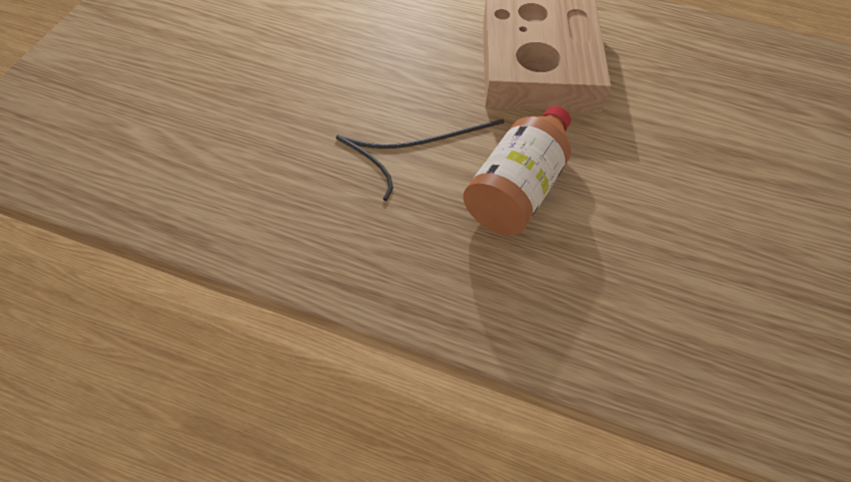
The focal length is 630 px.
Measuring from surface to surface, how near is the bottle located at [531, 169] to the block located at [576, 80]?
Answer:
1.4 in
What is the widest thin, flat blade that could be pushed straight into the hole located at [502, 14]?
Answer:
0.8 in
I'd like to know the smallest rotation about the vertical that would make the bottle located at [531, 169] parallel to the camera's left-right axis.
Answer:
58 deg
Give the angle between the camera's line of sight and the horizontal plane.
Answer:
57 deg
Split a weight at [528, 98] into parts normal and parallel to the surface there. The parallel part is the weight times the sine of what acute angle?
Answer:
90 deg
